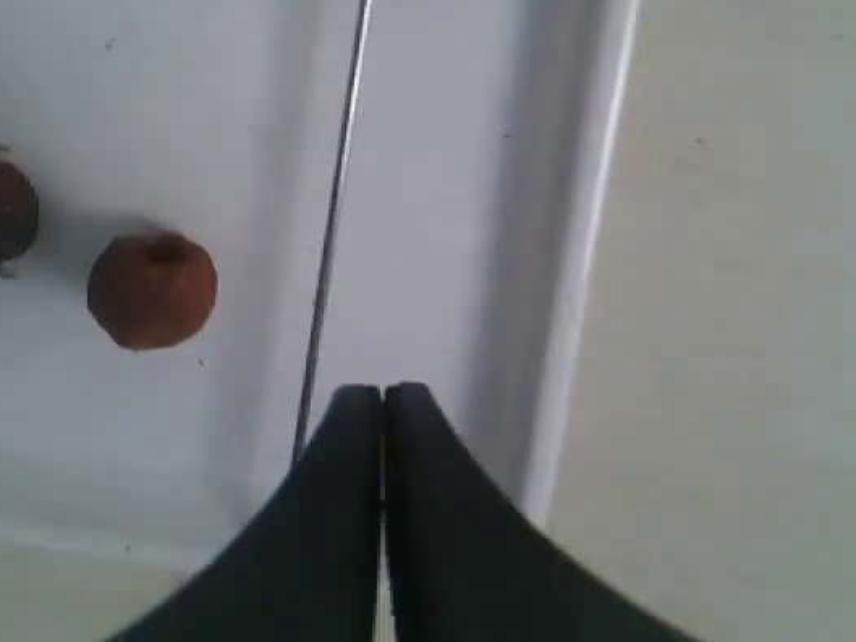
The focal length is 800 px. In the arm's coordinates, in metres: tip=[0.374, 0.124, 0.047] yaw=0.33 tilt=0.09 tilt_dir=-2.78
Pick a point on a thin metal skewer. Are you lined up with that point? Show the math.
Thin metal skewer: pixel (317, 333)
Where the gripper would land: (401, 286)
Offset right in the picture ≈ -0.018 m
Offset up in the picture ≈ -0.013 m
Picture right, in the arm's axes = (cos(yaw), sin(yaw)) = (cos(0.33), sin(0.33)) = (0.946, 0.324)
Picture up, in the arm's axes = (-sin(yaw), cos(yaw)) = (-0.324, 0.946)
Move = offset right · picture right + offset up · picture up = -0.018 · (0.946, 0.324) + (-0.013) · (-0.324, 0.946) = (-0.013, -0.018) m
New position = tip + move = (0.374, 0.124) + (-0.013, -0.018) = (0.361, 0.106) m
Length of the move = √((-0.013)² + (-0.018)²) = 0.022 m
Lined up (within 0.02 m)? 0.022 ≥ 0.02, so no
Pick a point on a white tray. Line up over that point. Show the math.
White tray: pixel (138, 28)
Where the gripper would land: (401, 286)
Offset right in the picture ≈ -0.056 m
Offset up in the picture ≈ 0.053 m
Picture right, in the arm's axes = (cos(yaw), sin(yaw)) = (cos(0.33), sin(0.33)) = (0.946, 0.324)
Picture up, in the arm's axes = (-sin(yaw), cos(yaw)) = (-0.324, 0.946)
Move = offset right · picture right + offset up · picture up = -0.056 · (0.946, 0.324) + 0.053 · (-0.324, 0.946) = (-0.070, 0.032) m
New position = tip + move = (0.374, 0.124) + (-0.070, 0.032) = (0.304, 0.156) m
Length of the move = √((-0.070)² + 0.032²) = 0.077 m
Already lined up (within 0.02 m)? 0.077 ≥ 0.02, so no
